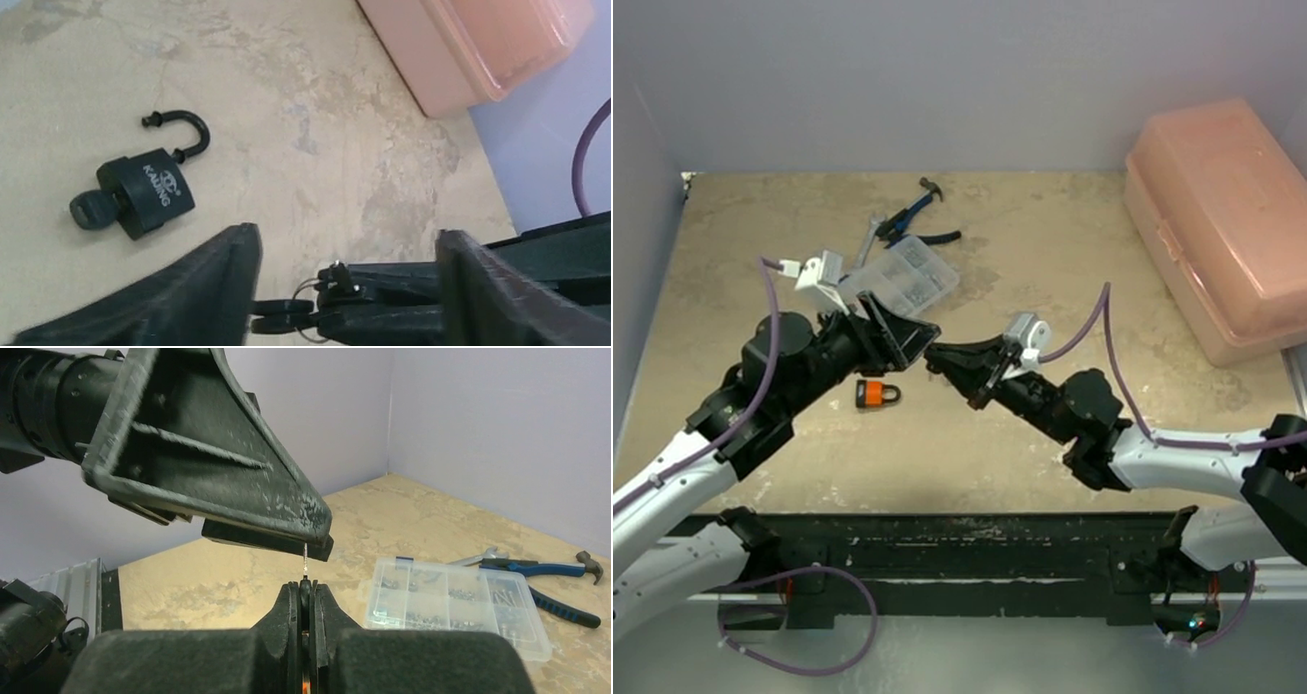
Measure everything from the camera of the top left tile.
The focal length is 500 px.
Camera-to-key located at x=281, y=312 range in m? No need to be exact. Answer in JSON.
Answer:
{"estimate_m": 0.19}
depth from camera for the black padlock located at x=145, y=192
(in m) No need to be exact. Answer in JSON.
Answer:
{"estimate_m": 0.36}
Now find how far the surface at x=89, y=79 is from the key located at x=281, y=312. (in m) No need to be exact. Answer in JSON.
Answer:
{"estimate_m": 0.28}
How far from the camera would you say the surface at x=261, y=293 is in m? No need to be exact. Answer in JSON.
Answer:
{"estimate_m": 0.43}
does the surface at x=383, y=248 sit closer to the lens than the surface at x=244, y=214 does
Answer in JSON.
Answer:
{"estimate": false}
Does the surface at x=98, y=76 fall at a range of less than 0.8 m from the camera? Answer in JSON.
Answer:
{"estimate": true}
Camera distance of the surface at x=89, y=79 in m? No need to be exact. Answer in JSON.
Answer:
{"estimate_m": 0.39}
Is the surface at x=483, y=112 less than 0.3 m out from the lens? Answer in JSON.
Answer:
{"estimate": false}
